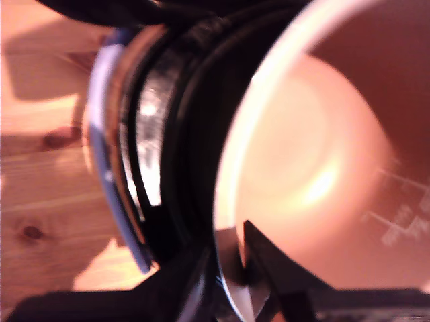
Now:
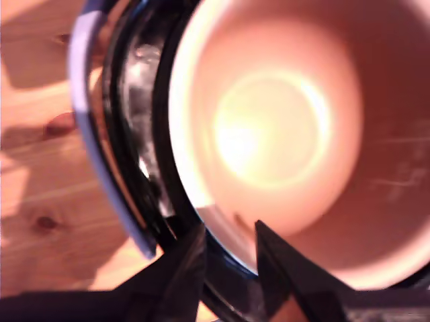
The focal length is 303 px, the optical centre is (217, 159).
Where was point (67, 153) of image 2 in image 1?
[62, 165]
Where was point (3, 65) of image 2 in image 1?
[8, 76]
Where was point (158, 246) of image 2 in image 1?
[153, 261]
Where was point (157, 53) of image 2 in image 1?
[169, 86]
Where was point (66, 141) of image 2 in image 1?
[63, 153]
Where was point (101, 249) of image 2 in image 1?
[85, 262]
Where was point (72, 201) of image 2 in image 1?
[61, 213]
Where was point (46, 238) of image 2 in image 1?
[31, 248]
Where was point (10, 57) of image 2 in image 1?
[16, 69]
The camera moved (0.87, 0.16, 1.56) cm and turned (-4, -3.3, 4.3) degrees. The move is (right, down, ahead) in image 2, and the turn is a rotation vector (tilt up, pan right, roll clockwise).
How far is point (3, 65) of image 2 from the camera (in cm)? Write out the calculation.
Same point in image 1: (8, 76)
Lens distortion: small
With the camera's turn undone = (8, 76) rotated by (4, 3.3, -4.3) degrees = (23, 72)
Parallax in x = 23 − 3 = 20 px
Pixels from centre = 23 − 217 = -194 px
Depth = (focal length × move right − pixels from centre × move ahead) ÷ parallax = (303 × 0.87 − (-194) × 1.56) ÷ 20 = (263.61 − (-302.64)) ÷ 20 = 566.25 ÷ 20 = 28.3 cm
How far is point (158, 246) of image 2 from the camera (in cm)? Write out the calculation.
Same point in image 1: (153, 261)
Lens distortion: small
With the camera's turn undone = (153, 261) rotated by (4, 3.3, -4.3) degrees = (179, 241)
Parallax in x = 179 − 158 = 21 px
Pixels from centre = 179 − 217 = -38 px
Depth = (focal length × move right − pixels from centre × move ahead) ÷ parallax = (303 × 0.87 − (-38) × 1.56) ÷ 21 = (263.61 − (-59.28)) ÷ 21 = 322.89 ÷ 21 = 15.4 cm
